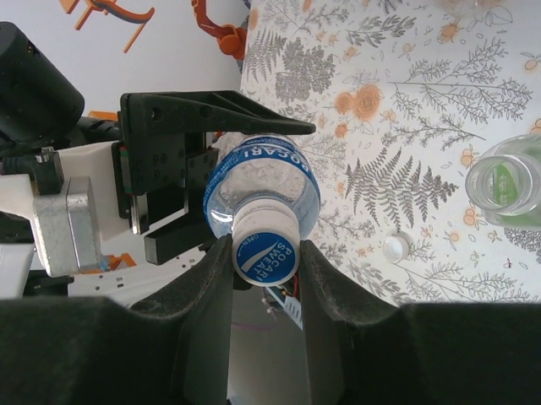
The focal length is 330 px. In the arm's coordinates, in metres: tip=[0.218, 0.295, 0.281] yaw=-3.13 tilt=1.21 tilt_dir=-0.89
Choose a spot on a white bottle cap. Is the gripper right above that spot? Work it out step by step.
White bottle cap: pixel (265, 224)
Where the gripper would land: (528, 217)
Gap right in the picture ~ 0.014 m, ignoring height (the point only appears left of the landing spot because of the viewpoint)
Gap up in the picture ~ 0.011 m, ignoring height (the point only appears below the landing spot because of the viewpoint)
Picture right, in the arm's axes = (cos(yaw), sin(yaw)) = (cos(-3.13), sin(-3.13)) = (-1.000, -0.012)
Picture up, in the arm's axes = (-sin(yaw), cos(yaw)) = (0.012, -1.000)
Move = gap right * picture right + gap up * picture up = 0.014 * (-1.000, -0.012) + 0.011 * (0.012, -1.000) = (-0.014, -0.011) m
New position = tip + move = (0.218, 0.295) + (-0.014, -0.011) = (0.204, 0.284) m
Distance to move = sqrt((-0.014)**2 + (-0.011)**2) = 0.018 m
Lined up (within 0.02 m)? 0.018 < 0.02, so yes
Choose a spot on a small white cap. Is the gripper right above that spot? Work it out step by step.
Small white cap: pixel (395, 246)
Where the gripper would land: (528, 217)
Gap right in the picture ~ -0.135 m
Gap up in the picture ~ -0.046 m
Picture right, in the arm's axes = (cos(yaw), sin(yaw)) = (cos(-3.13), sin(-3.13)) = (-1.000, -0.012)
Picture up, in the arm's axes = (-sin(yaw), cos(yaw)) = (0.012, -1.000)
Move = gap right * picture right + gap up * picture up = -0.135 * (-1.000, -0.012) + (-0.046) * (0.012, -1.000) = (0.134, 0.048) m
New position = tip + move = (0.218, 0.295) + (0.134, 0.048) = (0.352, 0.343) m
Distance to move = sqrt(0.134**2 + 0.048**2) = 0.142 m
Lined up (within 0.02 m)? 0.142 >= 0.02, so no
